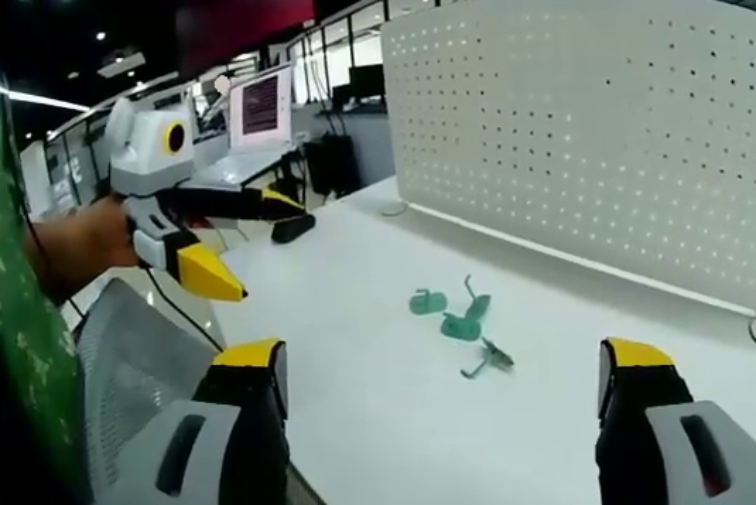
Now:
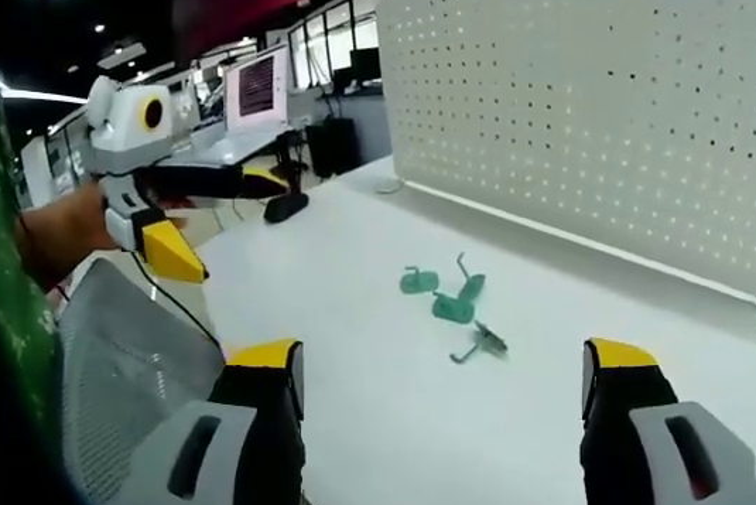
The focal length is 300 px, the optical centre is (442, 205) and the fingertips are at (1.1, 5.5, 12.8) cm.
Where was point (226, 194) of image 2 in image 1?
[245, 216]
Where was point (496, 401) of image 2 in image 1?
[504, 412]
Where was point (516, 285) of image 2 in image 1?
[521, 304]
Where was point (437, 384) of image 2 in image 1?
[444, 399]
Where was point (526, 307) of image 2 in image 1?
[530, 325]
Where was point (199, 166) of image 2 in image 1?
[218, 189]
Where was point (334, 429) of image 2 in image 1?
[339, 441]
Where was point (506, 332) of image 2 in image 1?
[511, 349]
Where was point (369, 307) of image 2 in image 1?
[380, 327]
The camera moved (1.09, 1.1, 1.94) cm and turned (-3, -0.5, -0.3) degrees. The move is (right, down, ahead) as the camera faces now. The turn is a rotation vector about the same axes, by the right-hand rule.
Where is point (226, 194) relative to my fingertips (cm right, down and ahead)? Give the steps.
Same point in image 1: (245, 216)
Lens distortion: too large to triangulate
Depth by eye ~ 20.7 cm
Right of the camera ~ -18.4 cm
Down from the camera ~ -1.0 cm
From the fingertips = (right, down, depth) - fingertips = (-18.4, -1.0, 20.7) - (1.1, 5.5, 12.8) = (-19.5, -6.5, 7.9) cm
Would the fingertips close on that exact spot? no
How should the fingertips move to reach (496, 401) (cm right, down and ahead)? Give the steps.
Same point in image 1: (504, 412)
Lens distortion: too large to triangulate
Depth by eye ~ 20.5 cm
Right of the camera ~ 4.4 cm
Down from the camera ~ 16.0 cm
From the fingertips = (right, down, depth) - fingertips = (4.4, 16.0, 20.5) - (1.1, 5.5, 12.8) = (3.3, 10.5, 7.7) cm
Would the fingertips close on that exact spot? no
